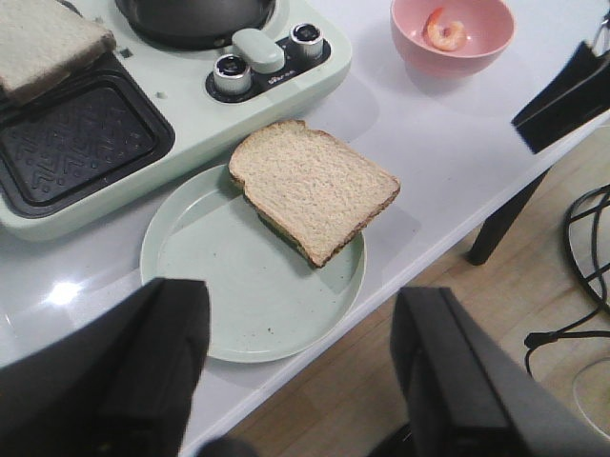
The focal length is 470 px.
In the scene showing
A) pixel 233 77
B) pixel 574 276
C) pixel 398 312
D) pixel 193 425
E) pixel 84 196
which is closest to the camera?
pixel 398 312

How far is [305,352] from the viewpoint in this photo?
360 mm

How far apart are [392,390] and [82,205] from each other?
925 millimetres

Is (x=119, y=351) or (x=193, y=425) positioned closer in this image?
(x=119, y=351)

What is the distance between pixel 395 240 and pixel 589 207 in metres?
1.192

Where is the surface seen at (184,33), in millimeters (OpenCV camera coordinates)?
(-117, -168, 454)

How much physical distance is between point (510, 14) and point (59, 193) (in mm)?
480

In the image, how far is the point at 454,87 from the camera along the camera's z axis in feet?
1.752

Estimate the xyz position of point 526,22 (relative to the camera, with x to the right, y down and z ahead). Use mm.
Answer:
(282, -236, 601)

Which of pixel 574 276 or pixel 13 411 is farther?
pixel 574 276

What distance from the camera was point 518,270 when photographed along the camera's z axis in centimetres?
126.3

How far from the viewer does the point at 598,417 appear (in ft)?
3.532

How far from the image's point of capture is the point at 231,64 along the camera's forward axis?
42.3 centimetres

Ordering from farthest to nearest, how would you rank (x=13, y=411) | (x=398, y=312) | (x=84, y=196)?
(x=84, y=196) → (x=398, y=312) → (x=13, y=411)

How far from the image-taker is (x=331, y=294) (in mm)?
389

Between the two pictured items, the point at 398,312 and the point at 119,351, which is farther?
the point at 398,312

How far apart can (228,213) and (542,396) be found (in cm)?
36.8

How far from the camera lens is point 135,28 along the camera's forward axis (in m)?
0.466

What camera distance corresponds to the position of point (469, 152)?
0.483 metres

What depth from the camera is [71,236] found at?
410 millimetres

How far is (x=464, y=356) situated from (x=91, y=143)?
1.254ft

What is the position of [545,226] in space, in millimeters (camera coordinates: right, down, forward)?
(682, 53, 1339)

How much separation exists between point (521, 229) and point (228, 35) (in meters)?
1.135
